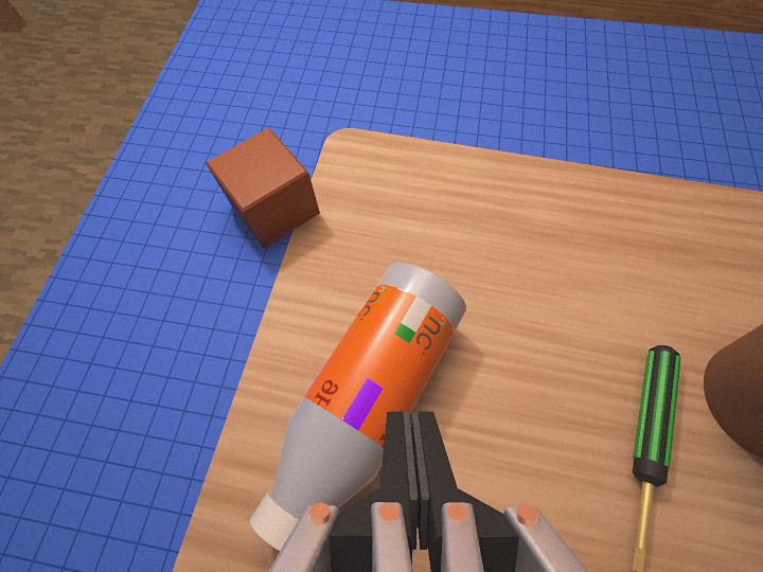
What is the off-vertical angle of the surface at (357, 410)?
80°

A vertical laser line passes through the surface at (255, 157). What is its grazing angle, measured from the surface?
90°

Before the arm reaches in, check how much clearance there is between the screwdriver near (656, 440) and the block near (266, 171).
8.5 inches

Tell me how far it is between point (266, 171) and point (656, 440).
9.9 inches

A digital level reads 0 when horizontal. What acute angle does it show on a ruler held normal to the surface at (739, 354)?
9°

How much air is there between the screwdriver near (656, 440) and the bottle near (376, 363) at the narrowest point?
4.1 inches

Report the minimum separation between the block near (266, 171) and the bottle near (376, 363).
2.8 inches

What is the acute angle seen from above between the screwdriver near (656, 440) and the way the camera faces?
24°

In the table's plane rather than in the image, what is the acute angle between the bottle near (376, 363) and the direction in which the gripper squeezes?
59°

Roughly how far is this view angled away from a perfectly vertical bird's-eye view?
24°

